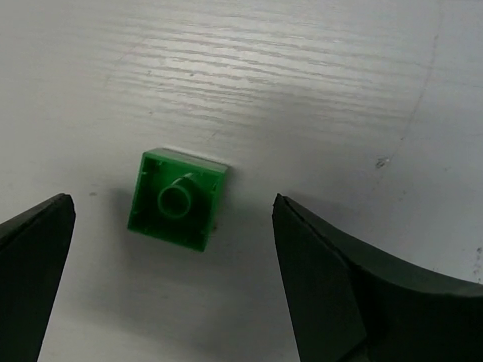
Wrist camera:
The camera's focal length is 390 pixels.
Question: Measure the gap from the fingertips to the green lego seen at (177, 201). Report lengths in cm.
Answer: Approx. 0.5 cm.

